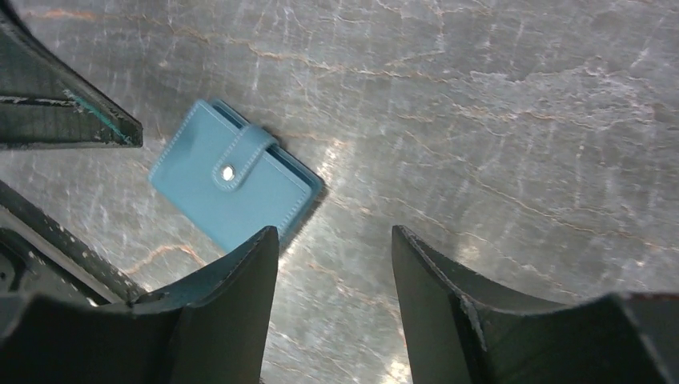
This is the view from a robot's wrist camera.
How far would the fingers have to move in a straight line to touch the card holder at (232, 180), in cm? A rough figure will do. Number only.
10
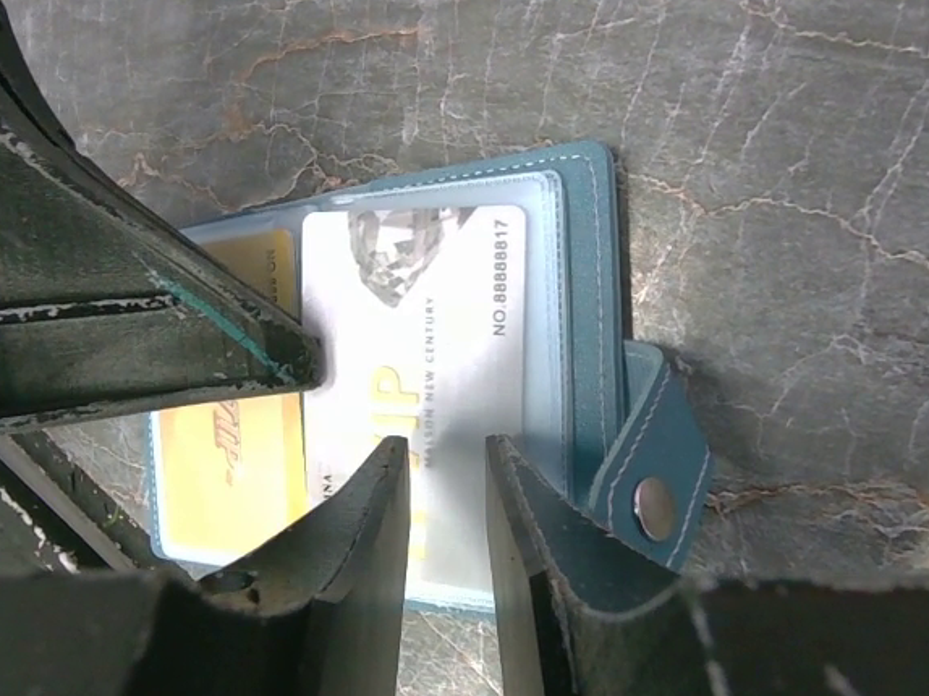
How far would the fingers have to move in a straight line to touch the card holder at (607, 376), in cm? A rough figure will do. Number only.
4
